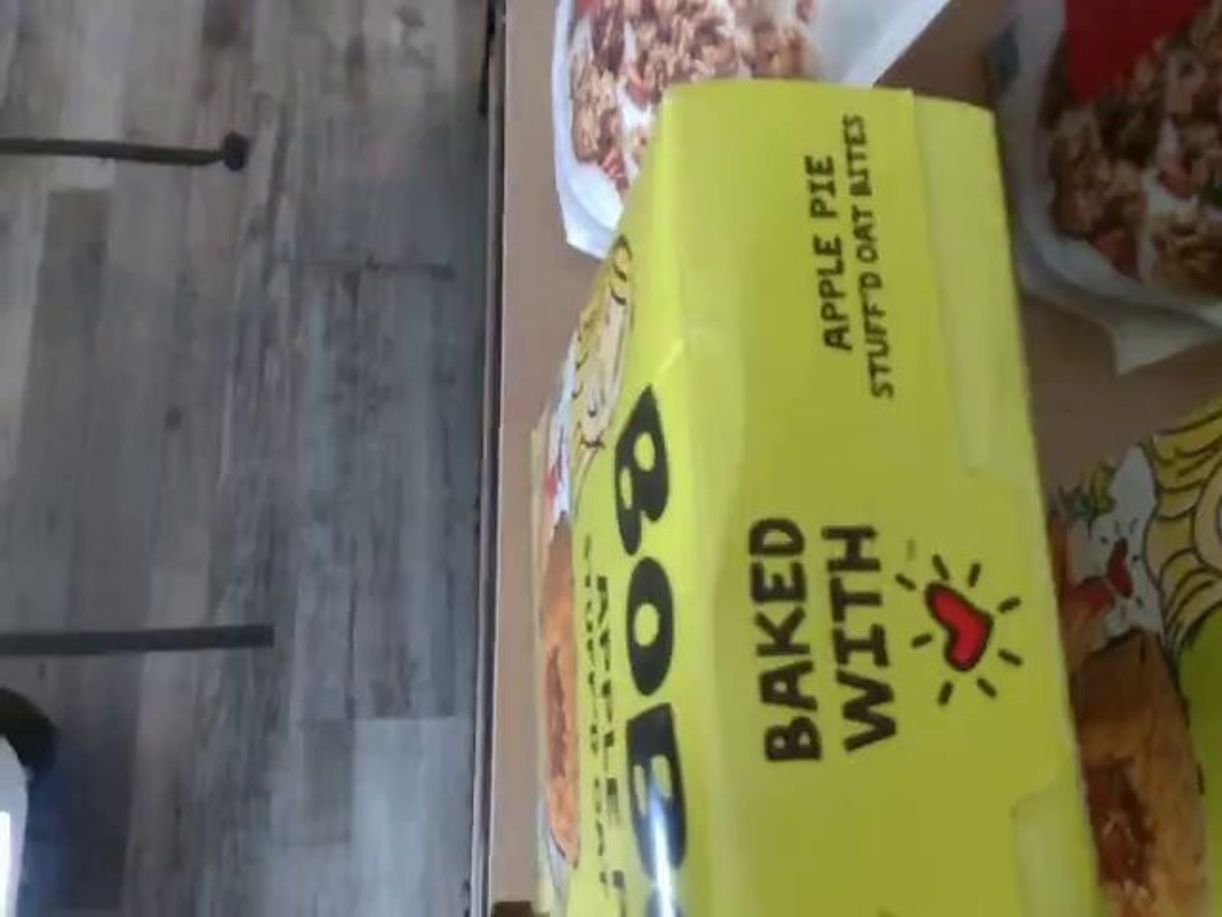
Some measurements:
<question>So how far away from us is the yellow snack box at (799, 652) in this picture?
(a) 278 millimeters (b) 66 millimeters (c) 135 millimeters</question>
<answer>(c)</answer>
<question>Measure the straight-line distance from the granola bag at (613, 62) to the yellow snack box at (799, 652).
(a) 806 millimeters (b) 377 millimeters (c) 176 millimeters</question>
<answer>(c)</answer>
